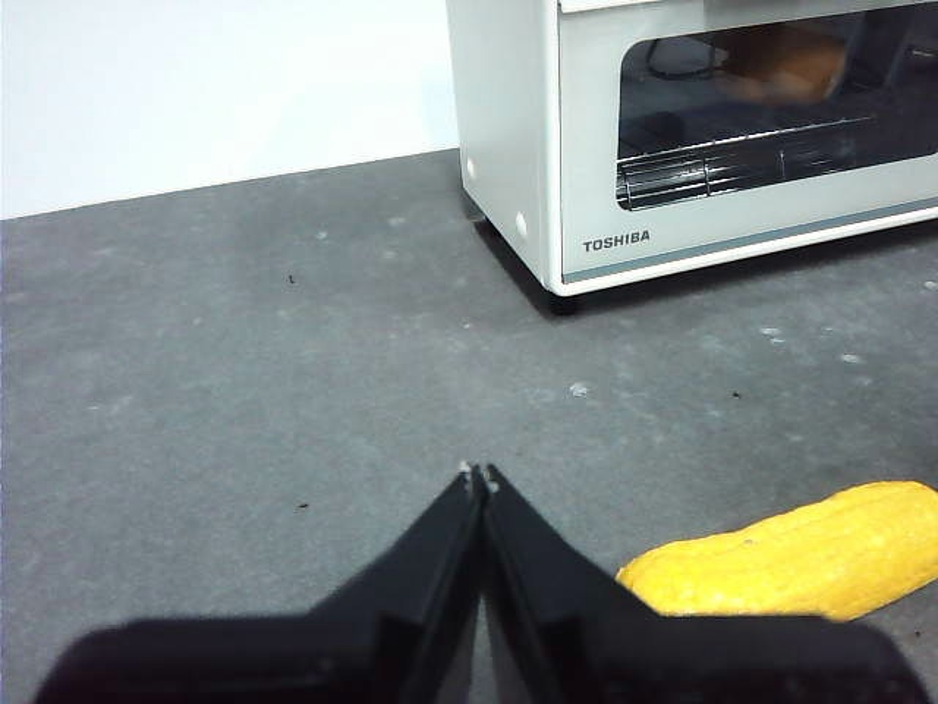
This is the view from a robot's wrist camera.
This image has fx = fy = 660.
1. Before grasping the corn cob at x=799, y=555, what lateral and vertical alignment move is needed? In mm, please. Answer in a sentence.
The planar move that aligns the end effector with the corn cob at x=799, y=555 is 96 millimetres to the right and 58 millimetres down.
2. How far does the arm still need to advance before the fingertips are even with the corn cob at x=799, y=555? In mm, please. Answer in a sentence.
The remaining forward travel before the fingers are even with the corn cob at x=799, y=555 is 63 millimetres.
3. Could you work out the full three-part move from my fingertips to the oven at x=513, y=132? In mm, please. Answer in a sentence.
In gripper coordinates, the offset from the fingertips to the oven at x=513, y=132 is 19 millimetres to the right, 55 millimetres up and 303 millimetres forward.
